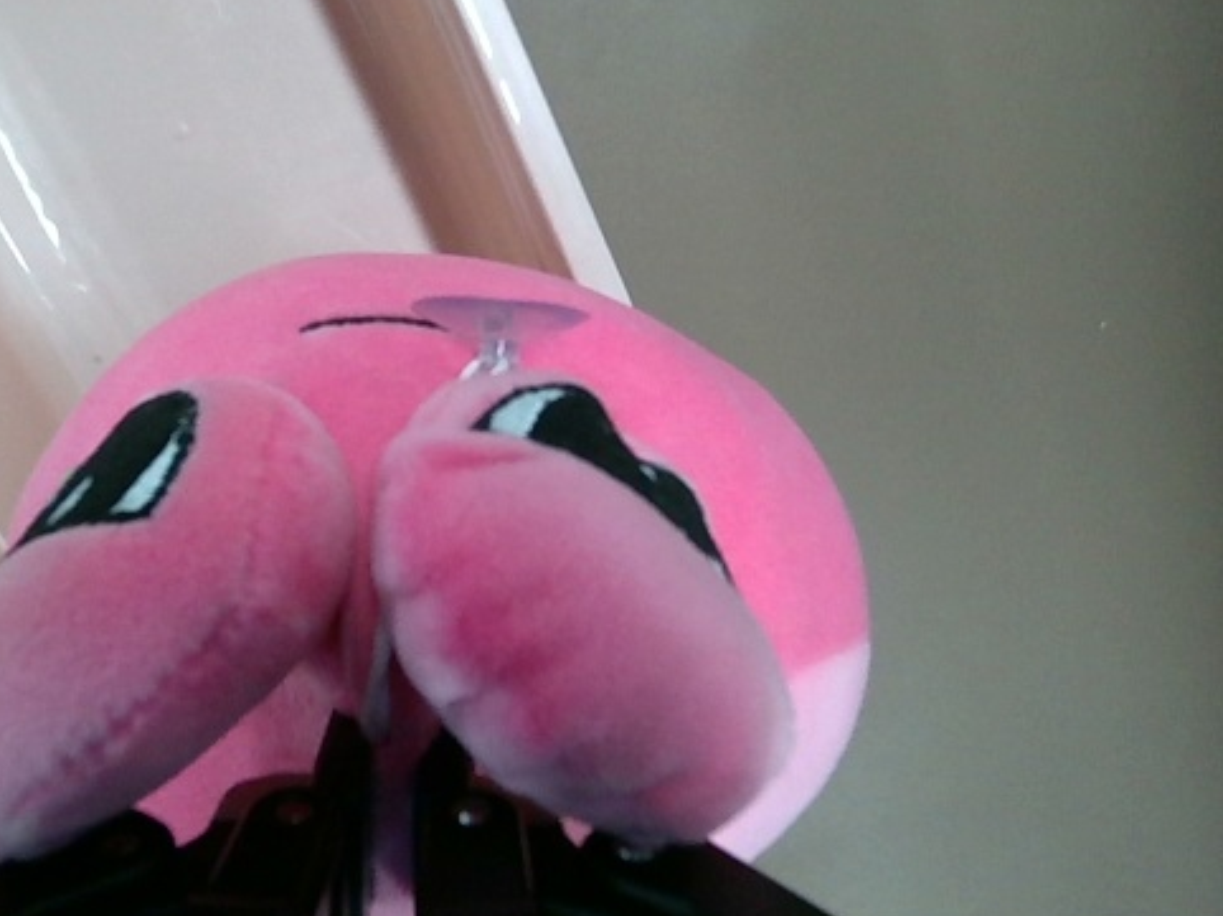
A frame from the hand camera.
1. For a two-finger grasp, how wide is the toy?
8.8 centimeters
